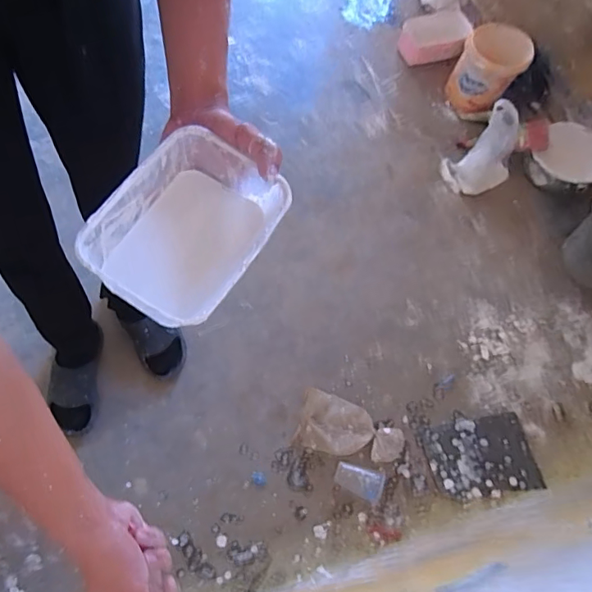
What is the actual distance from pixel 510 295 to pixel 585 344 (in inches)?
7.99

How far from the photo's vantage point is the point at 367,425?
1.123 meters

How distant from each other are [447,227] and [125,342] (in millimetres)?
907

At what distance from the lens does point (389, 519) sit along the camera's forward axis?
1057mm

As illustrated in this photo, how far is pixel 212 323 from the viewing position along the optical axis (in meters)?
1.153

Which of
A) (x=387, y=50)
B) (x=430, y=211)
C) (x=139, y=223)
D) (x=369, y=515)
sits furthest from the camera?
(x=387, y=50)

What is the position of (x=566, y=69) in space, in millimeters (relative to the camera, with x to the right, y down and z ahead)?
(685, -596, 1543)

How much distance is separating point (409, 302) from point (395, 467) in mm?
413

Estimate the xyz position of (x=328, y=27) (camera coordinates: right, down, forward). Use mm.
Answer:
(74, -853, 1679)

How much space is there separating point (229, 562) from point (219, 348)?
47.0cm

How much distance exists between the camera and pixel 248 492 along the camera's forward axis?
1.015 m

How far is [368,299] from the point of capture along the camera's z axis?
4.227 ft

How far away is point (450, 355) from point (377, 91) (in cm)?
81.7

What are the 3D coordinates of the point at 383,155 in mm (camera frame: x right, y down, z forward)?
(217, -384, 1467)

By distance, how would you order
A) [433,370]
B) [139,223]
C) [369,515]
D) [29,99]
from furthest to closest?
[433,370], [369,515], [29,99], [139,223]

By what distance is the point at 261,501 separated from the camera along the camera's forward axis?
101.6 centimetres

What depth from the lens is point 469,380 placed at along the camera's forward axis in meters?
1.245

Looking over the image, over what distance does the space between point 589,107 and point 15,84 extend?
4.793 feet

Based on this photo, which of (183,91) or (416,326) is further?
(416,326)

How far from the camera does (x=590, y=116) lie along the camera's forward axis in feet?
4.991

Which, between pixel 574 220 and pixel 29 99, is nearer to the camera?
pixel 29 99

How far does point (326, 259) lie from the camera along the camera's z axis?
4.310ft

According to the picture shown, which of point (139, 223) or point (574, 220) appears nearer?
point (139, 223)
